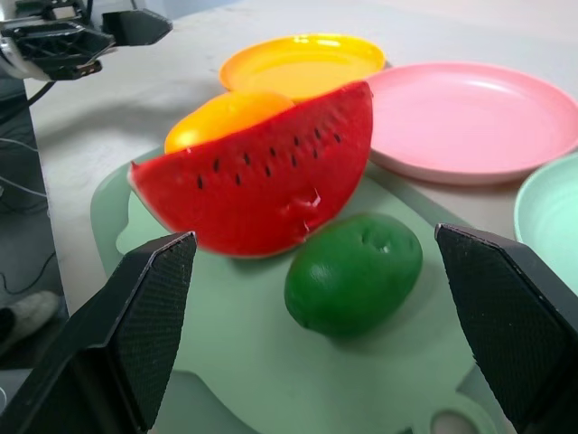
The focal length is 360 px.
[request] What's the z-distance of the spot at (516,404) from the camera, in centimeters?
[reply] 6.7
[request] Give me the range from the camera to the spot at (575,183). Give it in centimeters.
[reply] 22.9
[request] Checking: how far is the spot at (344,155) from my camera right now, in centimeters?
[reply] 23.0
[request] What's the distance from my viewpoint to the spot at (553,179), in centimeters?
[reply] 23.0
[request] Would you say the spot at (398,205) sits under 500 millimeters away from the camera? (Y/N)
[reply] Y
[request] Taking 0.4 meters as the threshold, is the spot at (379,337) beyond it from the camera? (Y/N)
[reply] N
